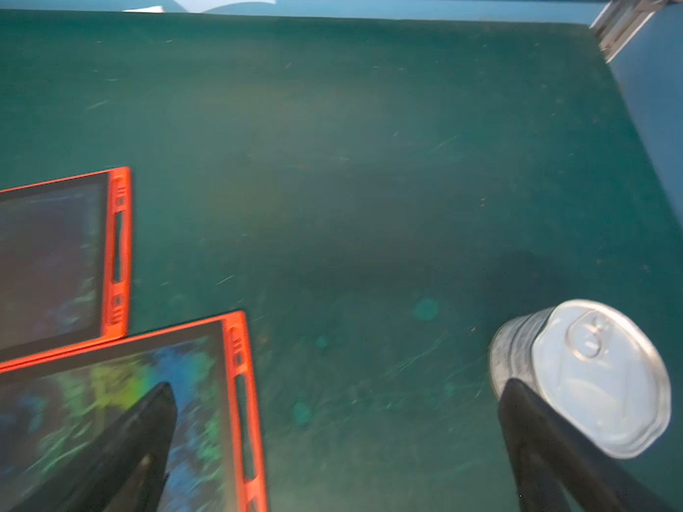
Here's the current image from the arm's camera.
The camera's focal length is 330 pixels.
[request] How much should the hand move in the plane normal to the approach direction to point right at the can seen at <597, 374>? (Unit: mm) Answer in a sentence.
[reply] The gripper should go 157 mm to the right and 78 mm down.
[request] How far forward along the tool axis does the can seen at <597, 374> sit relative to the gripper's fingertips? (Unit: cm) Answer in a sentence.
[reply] Ignoring sideways offset, the can seen at <597, 374> is ahead of the fingertips along the tool axis by 7.5 cm.
